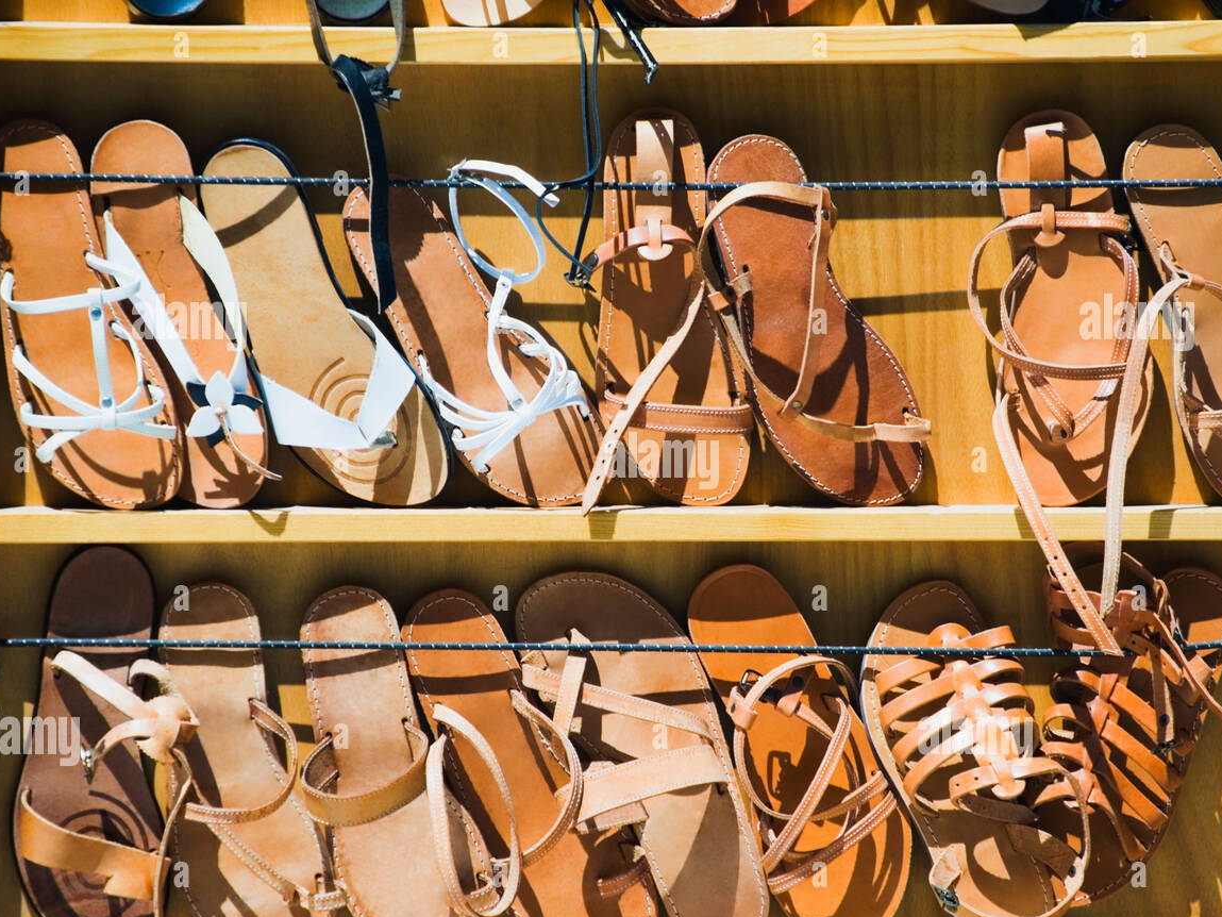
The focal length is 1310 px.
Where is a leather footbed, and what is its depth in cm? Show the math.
Location: (177, 289)
Edge pixels: (127, 123), (234, 505)
Size in pixels = sqrt((234 - 127)**2 + (505 - 123)**2) = 397 px
Real size ~ 25.1 cm
Distance from the camera = focal length * real size / size in pixels = 1310 * 25.1 / 397 = 82.8 cm
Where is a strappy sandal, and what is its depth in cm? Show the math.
Location: (1056, 363)
Edge pixels: (1052, 114), (1098, 645)
Size in pixels = sqrt((1098 - 1052)**2 + (645 - 114)**2) = 533 px
Real size ~ 34.5 cm
Distance from the camera = focal length * real size / size in pixels = 1310 * 34.5 / 533 = 84.8 cm
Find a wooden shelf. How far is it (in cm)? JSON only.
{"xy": [681, 37], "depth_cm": 80.7}
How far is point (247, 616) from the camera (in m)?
0.851
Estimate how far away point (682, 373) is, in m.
0.846
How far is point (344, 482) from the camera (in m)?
0.834
